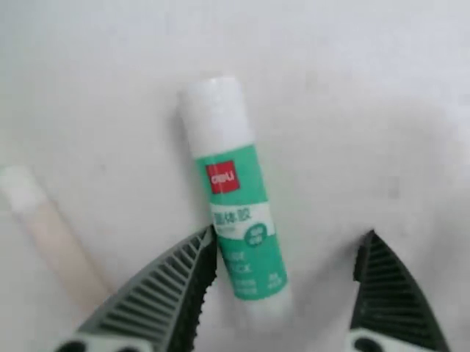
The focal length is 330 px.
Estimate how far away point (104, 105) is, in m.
0.135
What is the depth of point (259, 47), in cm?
12.8
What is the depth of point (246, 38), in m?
0.127
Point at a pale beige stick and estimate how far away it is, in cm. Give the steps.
Location: (43, 235)
Endpoints: (36, 247), (68, 224)
Span in the image = sqrt((68 - 36)**2 + (247 - 224)**2) = 39 px
Physical span ~ 1.7 cm
Distance from the camera = focal length * physical span / span in the image = 330 * 1.7 / 39 = 14.4 cm
